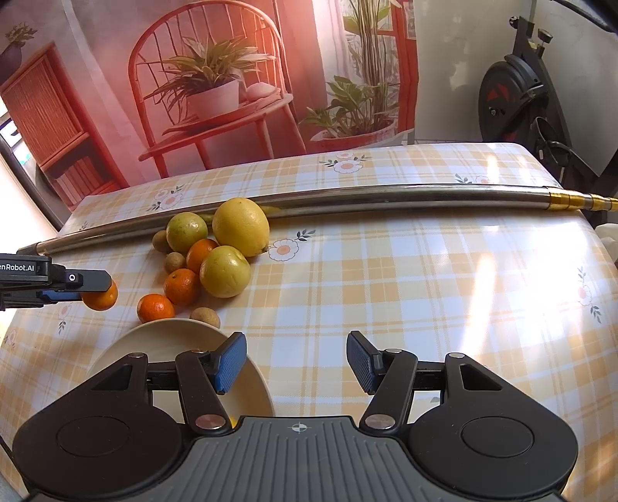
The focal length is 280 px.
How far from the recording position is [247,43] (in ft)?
1.830

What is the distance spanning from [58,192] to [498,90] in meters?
1.552

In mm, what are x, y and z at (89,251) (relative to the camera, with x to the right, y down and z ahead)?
(-329, -30, 376)

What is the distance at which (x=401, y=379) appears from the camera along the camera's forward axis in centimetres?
7.5

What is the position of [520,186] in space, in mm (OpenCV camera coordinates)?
(265, -99, 253)

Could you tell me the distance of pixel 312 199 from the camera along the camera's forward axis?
0.297 metres

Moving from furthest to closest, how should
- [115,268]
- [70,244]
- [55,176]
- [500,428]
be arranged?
[55,176], [70,244], [115,268], [500,428]

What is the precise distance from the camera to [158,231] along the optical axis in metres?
0.342

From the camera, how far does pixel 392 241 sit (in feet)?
0.898

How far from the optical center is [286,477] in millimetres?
42

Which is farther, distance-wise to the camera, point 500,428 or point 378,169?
point 378,169

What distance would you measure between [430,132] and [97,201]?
4.441 ft

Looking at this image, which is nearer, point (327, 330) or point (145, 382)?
point (145, 382)

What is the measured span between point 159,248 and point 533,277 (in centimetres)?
41.0

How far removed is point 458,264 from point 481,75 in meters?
1.317

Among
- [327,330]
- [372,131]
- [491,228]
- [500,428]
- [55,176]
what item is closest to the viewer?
[500,428]

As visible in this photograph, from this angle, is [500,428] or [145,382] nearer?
[500,428]

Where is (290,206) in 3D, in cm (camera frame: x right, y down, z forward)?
(-0.6, -6.8, 30.3)

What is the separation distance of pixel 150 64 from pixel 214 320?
2.151ft

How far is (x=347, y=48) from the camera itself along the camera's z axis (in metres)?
0.658

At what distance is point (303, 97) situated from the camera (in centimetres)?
74.3

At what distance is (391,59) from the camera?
0.715 meters

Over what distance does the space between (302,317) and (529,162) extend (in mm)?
427
